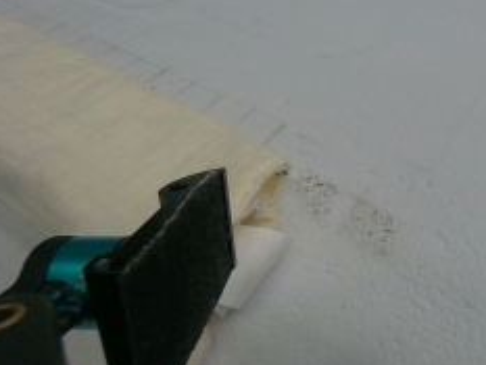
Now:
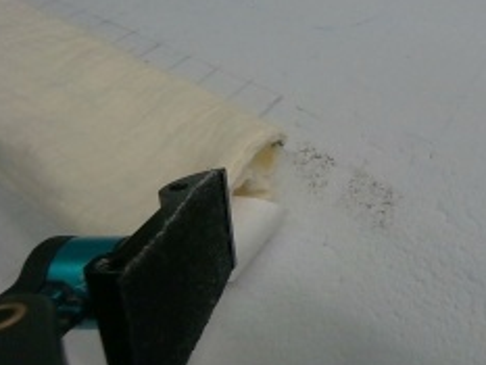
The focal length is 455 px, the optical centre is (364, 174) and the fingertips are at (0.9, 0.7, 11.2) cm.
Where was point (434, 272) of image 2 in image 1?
[433, 299]
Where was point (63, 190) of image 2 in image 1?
[78, 221]
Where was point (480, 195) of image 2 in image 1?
[477, 222]
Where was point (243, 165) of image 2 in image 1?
[250, 197]
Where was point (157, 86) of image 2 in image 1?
[165, 115]
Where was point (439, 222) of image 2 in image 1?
[437, 249]
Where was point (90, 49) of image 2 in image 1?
[99, 77]
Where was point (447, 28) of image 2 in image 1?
[443, 56]
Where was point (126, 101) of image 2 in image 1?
[136, 130]
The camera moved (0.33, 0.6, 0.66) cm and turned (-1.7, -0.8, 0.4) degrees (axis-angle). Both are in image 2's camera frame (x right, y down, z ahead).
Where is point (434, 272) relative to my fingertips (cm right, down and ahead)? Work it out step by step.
Match in image 1: (433, 299)
Lens distortion: small
Corrected for the turn = (433, 299) rotated by (1.7, 0.8, -0.4) degrees = (440, 284)
Shift in y = 284 − 272 = 12 px
Pixels from centre = 284 − 174 = 110 px
Depth = (focal length × move down − pixels from centre × move ahead) / shift = (455 × 0.6 − 110 × 0.66) / 12 = (273 − 72.6) / 12 = 200.4 / 12 = 16.7 cm
Right of the camera = (x − centre x) × depth / focal length = (434 − 364) × 16.7 / 455 = 2.6 cm
Down from the camera = (y − centre y) × depth / focal length = (272 − 174) × 16.7 / 455 = 3.6 cm
From the fingertips = (right, down, depth) − fingertips = (2.6, 3.6, 16.7) − (0.9, 0.7, 11.2) = (1.7, 2.9, 5.5) cm
Between the fingers? no
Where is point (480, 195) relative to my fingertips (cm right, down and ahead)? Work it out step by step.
Match in image 1: (477, 222)
Lens distortion: small
Corrected for the turn = (477, 222) rotated by (1.7, 0.8, -0.4) degrees = (484, 208)
Shift in y = 208 − 195 = 13 px
Pixels from centre = 208 − 174 = 34 px
Depth = (focal length × move down − pixels from centre × move ahead) / shift = (455 × 0.6 − 34 × 0.66) / 13 = (273 − 22.44) / 13 = 250.56 / 13 = 19.3 cm
Right of the camera = (x − centre x) × depth / focal length = (480 − 364) × 19.3 / 455 = 4.9 cm
Down from the camera = (y − centre y) × depth / focal length = (195 − 174) × 19.3 / 455 = 0.9 cm
From the fingertips = (right, down, depth) − fingertips = (4.9, 0.9, 19.3) − (0.9, 0.7, 11.2) = (4.0, 0.2, 8.1) cm
Between the fingers? no
